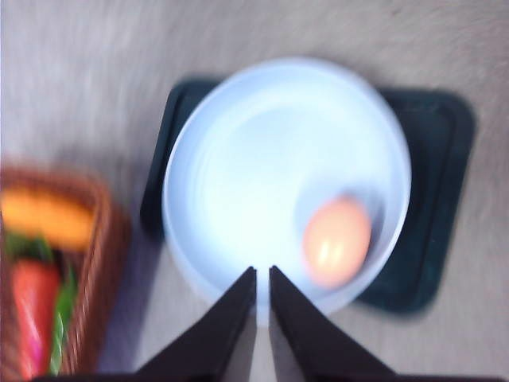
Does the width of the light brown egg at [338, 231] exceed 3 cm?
Yes

